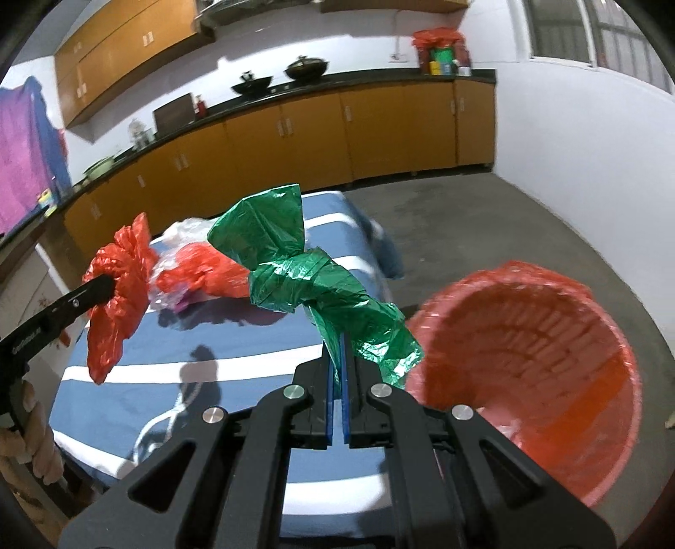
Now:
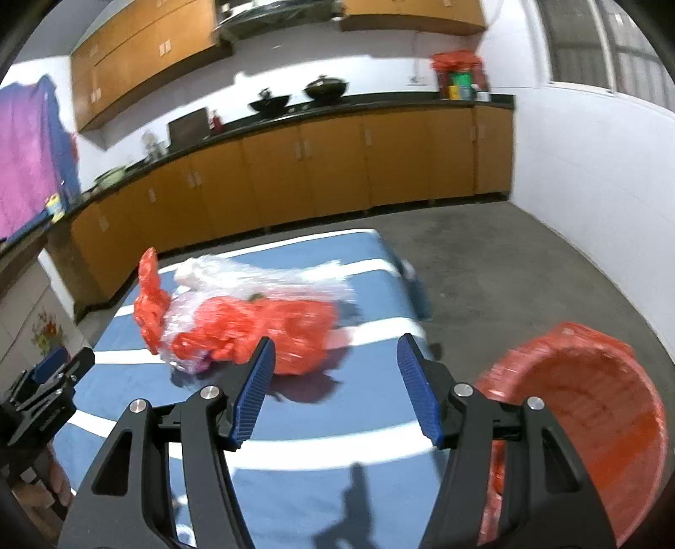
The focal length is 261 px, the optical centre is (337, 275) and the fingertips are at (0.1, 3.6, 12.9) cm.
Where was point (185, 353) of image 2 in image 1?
[167, 287]
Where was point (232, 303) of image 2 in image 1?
[205, 245]
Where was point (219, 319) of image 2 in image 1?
[194, 256]
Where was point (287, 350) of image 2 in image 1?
[244, 275]
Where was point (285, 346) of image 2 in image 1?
[242, 271]
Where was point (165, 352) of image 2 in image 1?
[152, 293]
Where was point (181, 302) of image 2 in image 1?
[166, 252]
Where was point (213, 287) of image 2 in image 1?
[193, 239]
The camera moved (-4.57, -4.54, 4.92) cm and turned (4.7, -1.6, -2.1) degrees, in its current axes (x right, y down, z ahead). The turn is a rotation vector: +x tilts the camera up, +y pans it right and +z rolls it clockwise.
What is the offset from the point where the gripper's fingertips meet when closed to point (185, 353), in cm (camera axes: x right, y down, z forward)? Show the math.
Match in image 1: (167, 287)
Lens distortion: too large to triangulate
Depth by eye: about 22.1 cm
Right of the camera: about -15.2 cm
Down from the camera: about 7.9 cm
Offset = (right, down, depth) - fingertips = (-15.2, 7.9, 22.1) - (0.1, 3.6, 12.9) = (-15.3, 4.3, 9.2) cm
Between the fingers? no
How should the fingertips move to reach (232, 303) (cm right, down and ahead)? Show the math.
Match in image 1: (205, 245)
Lens distortion: too large to triangulate
Depth by eye: about 25.0 cm
Right of the camera: about -10.7 cm
Down from the camera: about 2.9 cm
Offset = (right, down, depth) - fingertips = (-10.7, 2.9, 25.0) - (0.1, 3.6, 12.9) = (-10.8, -0.7, 12.1) cm
Between the fingers? no
